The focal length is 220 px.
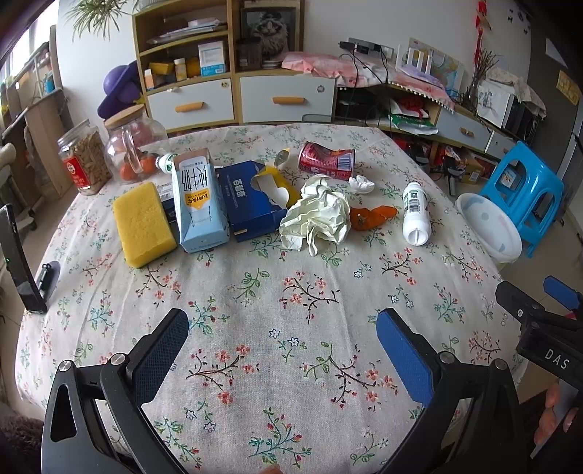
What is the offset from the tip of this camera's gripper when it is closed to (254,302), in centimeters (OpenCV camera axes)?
(-2.8, 2.0, 7.0)

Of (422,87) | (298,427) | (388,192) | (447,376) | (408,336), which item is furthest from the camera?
(422,87)

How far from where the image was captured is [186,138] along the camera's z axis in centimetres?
43.6

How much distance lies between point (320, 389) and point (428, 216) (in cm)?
23.1

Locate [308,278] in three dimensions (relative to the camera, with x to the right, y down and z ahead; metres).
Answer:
(0.023, 0.034, 0.219)

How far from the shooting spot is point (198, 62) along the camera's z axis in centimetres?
64.5

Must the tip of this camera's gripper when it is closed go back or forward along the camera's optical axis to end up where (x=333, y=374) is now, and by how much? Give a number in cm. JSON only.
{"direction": "forward", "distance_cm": 2.8}

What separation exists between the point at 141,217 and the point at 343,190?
0.888 feet

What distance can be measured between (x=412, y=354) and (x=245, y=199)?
0.741ft

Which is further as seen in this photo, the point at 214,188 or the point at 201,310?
the point at 214,188

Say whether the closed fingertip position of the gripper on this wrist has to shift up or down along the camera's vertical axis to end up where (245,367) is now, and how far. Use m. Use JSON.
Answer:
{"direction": "down", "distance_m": 0.066}

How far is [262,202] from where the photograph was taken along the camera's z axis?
0.820 ft

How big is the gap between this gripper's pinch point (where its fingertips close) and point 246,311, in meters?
0.078

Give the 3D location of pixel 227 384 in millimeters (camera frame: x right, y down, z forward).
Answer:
(-47, 112, 149)

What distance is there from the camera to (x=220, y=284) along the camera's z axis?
8.27 inches

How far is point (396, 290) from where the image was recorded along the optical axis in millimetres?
208

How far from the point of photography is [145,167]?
1.071 feet

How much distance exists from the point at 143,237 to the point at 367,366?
25.2 centimetres

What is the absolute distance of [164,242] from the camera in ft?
0.687

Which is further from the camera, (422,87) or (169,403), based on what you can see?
(422,87)

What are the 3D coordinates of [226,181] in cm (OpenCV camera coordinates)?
(-7.3, -7.8, 26.0)

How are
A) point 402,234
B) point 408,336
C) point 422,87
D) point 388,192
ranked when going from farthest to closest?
point 422,87 → point 388,192 → point 402,234 → point 408,336

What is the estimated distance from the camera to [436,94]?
2.274 feet

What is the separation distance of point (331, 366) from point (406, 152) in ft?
3.564

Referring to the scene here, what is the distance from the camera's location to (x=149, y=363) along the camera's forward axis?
0.211 ft

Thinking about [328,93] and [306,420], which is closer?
[306,420]

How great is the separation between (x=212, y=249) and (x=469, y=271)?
12.81 inches
